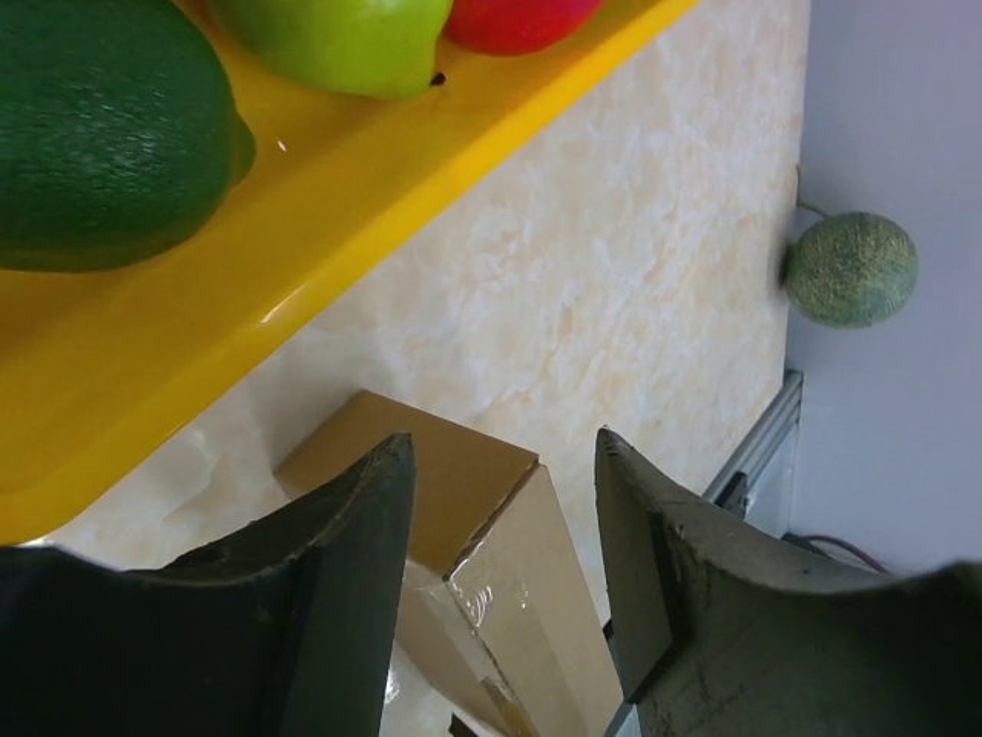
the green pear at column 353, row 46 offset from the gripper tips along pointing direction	84 mm
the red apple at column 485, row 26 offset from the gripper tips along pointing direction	142 mm
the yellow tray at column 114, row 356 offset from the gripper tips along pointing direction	11 mm
